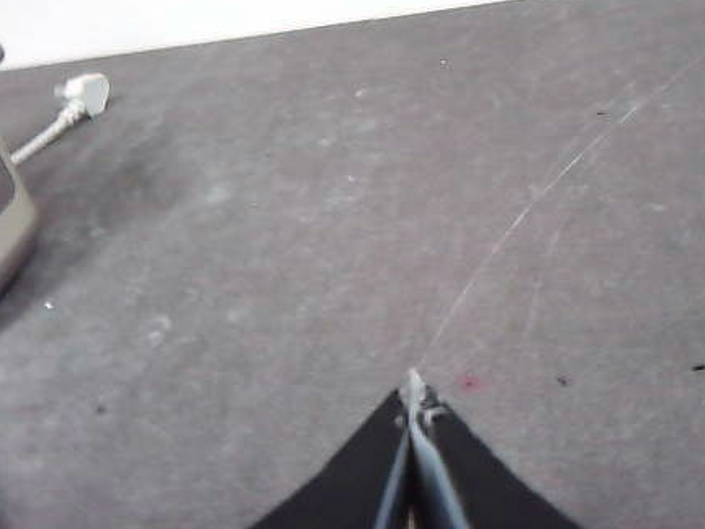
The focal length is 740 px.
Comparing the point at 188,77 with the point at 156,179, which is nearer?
the point at 156,179

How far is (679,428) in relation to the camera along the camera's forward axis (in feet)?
0.842

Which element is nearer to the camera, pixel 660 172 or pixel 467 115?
pixel 660 172

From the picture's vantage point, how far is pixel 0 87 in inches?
30.37

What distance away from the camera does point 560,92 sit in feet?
1.684

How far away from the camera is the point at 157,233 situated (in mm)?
456

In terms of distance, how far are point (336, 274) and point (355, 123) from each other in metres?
0.191

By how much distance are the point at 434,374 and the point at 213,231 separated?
19.2cm

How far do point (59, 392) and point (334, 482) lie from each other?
28.5 cm

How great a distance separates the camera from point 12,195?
16.71 inches

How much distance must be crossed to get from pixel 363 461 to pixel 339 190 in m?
0.364

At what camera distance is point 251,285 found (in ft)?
1.275

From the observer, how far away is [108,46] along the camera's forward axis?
0.805 metres

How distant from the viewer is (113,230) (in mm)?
471

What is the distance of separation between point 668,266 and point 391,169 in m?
0.192

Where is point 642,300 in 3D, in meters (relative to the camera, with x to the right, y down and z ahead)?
(0.127, 0.016, 0.316)

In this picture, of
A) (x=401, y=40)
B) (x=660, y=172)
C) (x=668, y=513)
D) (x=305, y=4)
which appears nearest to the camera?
(x=668, y=513)

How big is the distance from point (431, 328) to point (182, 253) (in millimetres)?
170

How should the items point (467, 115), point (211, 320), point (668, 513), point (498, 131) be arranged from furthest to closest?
point (467, 115)
point (498, 131)
point (211, 320)
point (668, 513)

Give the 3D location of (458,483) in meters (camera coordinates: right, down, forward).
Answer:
(0.014, 0.028, 0.093)

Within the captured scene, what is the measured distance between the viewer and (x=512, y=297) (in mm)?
336

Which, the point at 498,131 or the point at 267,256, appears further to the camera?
the point at 498,131

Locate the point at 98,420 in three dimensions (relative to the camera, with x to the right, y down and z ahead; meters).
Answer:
(-0.107, 0.066, 0.325)
